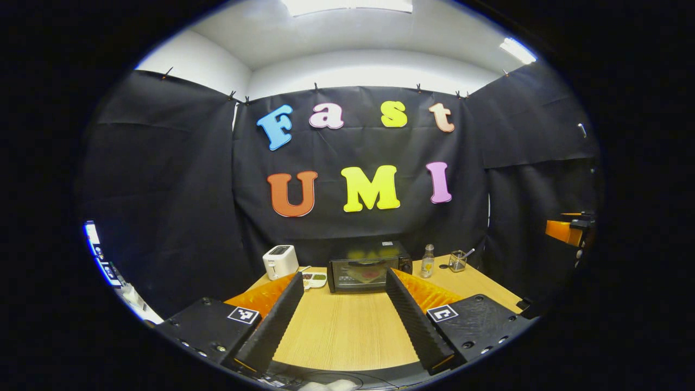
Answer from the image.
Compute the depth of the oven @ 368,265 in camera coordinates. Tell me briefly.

The oven @ 368,265 appears at a camera distance of 607 mm.

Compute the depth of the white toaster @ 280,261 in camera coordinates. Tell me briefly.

The white toaster @ 280,261 appears at a camera distance of 727 mm.

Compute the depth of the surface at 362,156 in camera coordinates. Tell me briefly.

The surface at 362,156 appears at a camera distance of 1018 mm.

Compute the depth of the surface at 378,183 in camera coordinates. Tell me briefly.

The surface at 378,183 appears at a camera distance of 1020 mm.

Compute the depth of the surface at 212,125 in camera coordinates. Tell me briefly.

The surface at 212,125 appears at a camera distance of 726 mm.

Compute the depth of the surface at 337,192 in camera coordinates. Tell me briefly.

The surface at 337,192 appears at a camera distance of 1020 mm.

